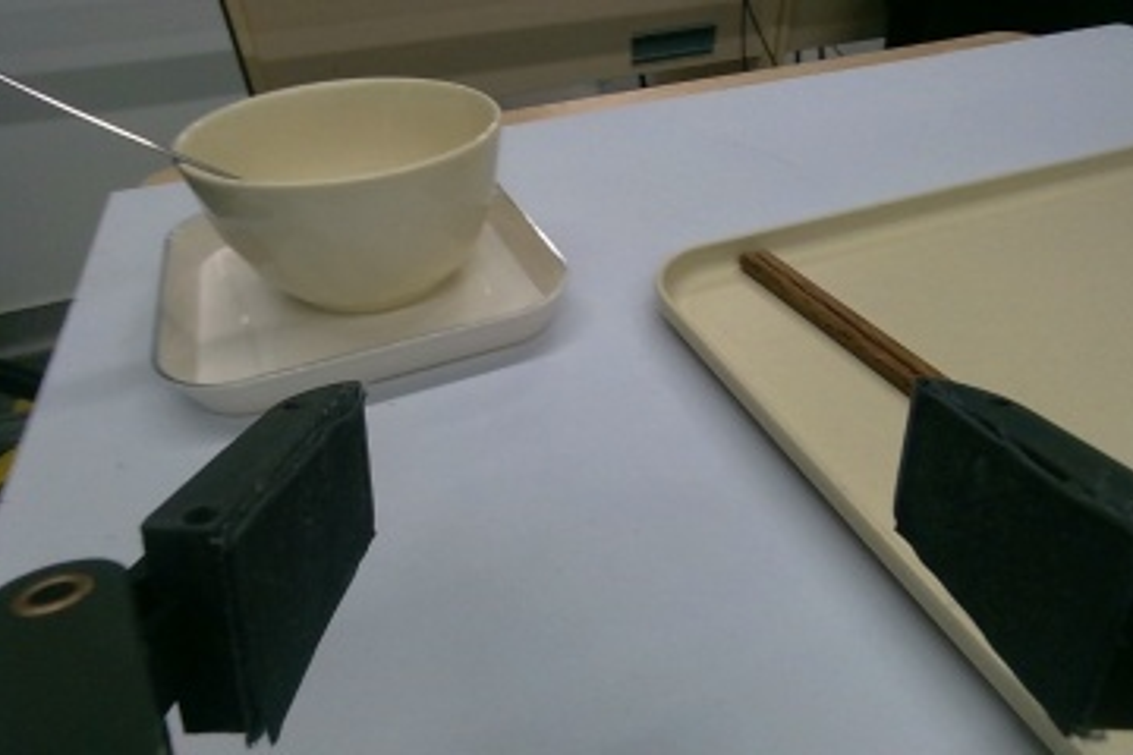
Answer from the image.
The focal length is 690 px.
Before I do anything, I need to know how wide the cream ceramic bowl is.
101 mm.
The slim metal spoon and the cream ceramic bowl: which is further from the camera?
The cream ceramic bowl.
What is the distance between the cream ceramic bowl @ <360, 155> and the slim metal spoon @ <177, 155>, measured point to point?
89 mm.
